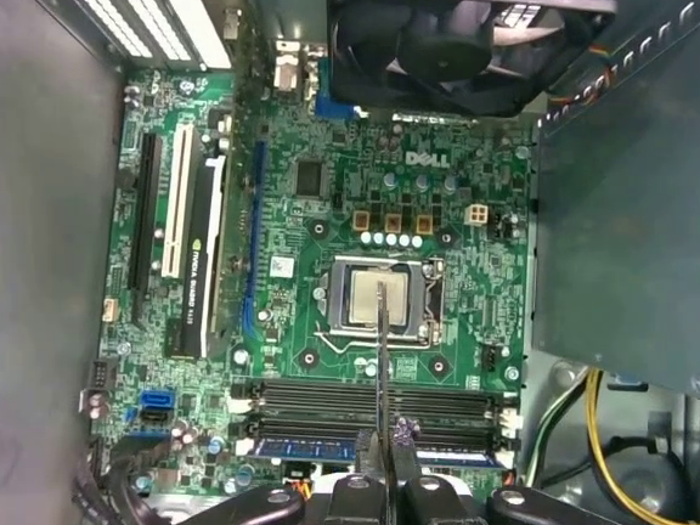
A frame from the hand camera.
Checking: how far is the surface at (293, 387) from my camera right now?
A. 489 millimetres
B. 1576 millimetres
C. 272 millimetres
D. 878 millimetres
C
At what distance from the camera does the surface at (573, 88) appear?
A. 249 millimetres
B. 823 millimetres
C. 553 millimetres
D. 371 millimetres
A
What distance separates the surface at (158, 373) from the camera?
A. 96 millimetres
B. 273 millimetres
C. 162 millimetres
B
Under 100 millimetres from the camera, the surface at (486, 229)?
A. Yes
B. No
B
What's the z-distance of the surface at (137, 128) from the camera?
A. 587 millimetres
B. 282 millimetres
B
depth from camera for the surface at (348, 362)
A. 77 millimetres
B. 278 millimetres
C. 40 millimetres
D. 146 millimetres
B
